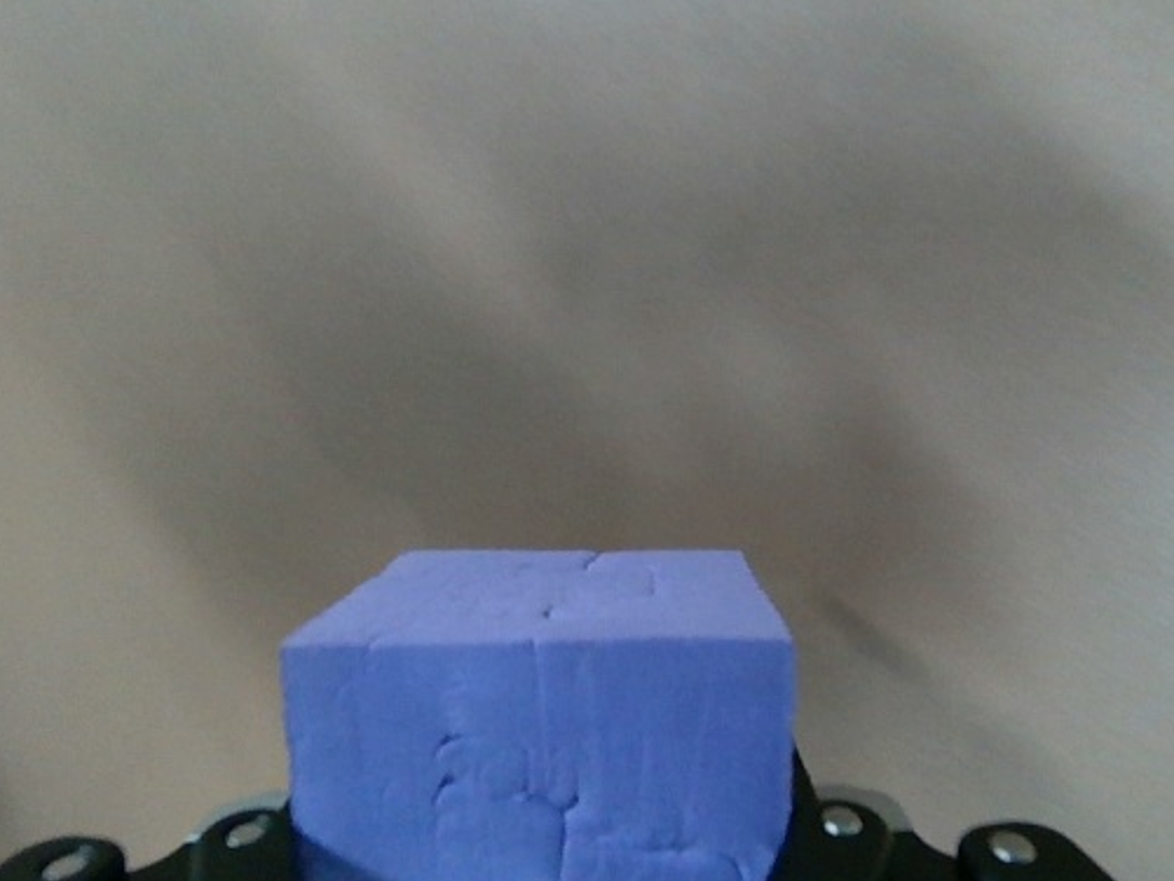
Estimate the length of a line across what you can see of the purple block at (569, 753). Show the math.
True span: about 5.7 cm
Endpoints: (291, 753), (790, 753)
Apparent span = 790 - 291 = 499 px
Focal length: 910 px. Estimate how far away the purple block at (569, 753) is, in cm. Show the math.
Distance from the camera = focal length * true span / apparent span = 910 * 5.7 / 499 = 10.4 cm
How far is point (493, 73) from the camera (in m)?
0.209
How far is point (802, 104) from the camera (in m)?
0.182
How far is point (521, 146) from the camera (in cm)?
20.7
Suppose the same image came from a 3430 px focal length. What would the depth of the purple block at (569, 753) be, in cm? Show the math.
Distance from the camera = focal length * true span / apparent span = 3430 * 5.7 / 499 = 39.2 cm
